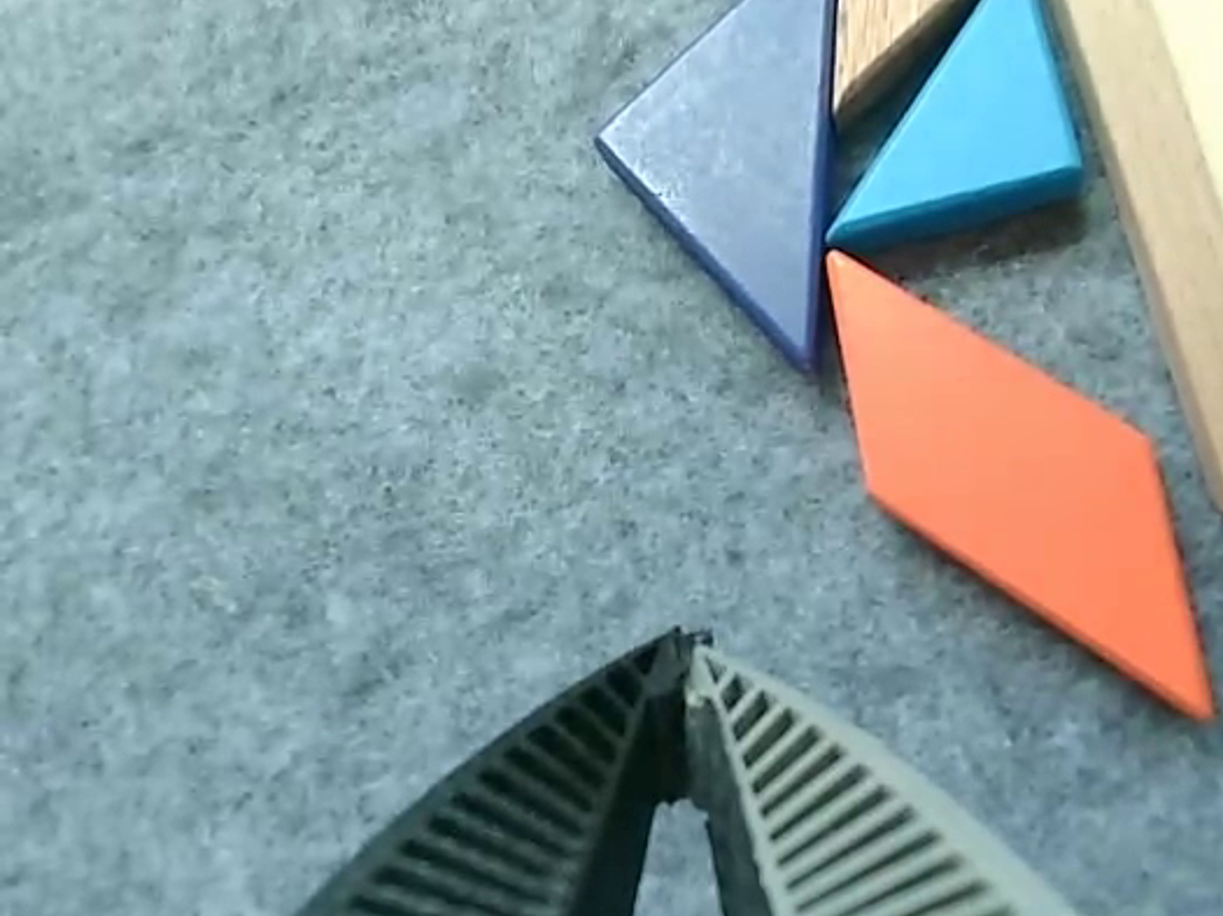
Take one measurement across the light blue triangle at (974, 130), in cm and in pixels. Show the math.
Physical size: about 2.5 cm
Endpoints: (918, 93), (1075, 197)
Size in the image = sqrt((1075 - 918)^2 + (197 - 93)^2) = 188 px
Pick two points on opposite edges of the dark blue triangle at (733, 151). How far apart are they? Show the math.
Physical size: about 3.4 cm
Endpoints: (597, 147), (832, 154)
Size in the image = sqrt((832 - 597)^2 + (154 - 147)^2) = 235 px
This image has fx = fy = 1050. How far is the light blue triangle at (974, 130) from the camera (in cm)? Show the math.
Depth = focal length * physical size / size in the image = 1050 * 2.5 / 188 = 14.0 cm
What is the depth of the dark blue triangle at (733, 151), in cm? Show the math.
Depth = focal length * physical size / size in the image = 1050 * 3.4 / 235 = 15.2 cm
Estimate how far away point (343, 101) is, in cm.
17.5
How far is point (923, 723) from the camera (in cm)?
13.8
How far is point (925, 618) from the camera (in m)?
0.140
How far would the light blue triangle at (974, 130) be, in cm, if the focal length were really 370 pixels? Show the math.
Depth = focal length * physical size / size in the image = 370 * 2.5 / 188 = 4.9 cm
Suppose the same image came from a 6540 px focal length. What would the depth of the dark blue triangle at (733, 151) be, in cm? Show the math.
Depth = focal length * physical size / size in the image = 6540 * 3.4 / 235 = 94.6 cm
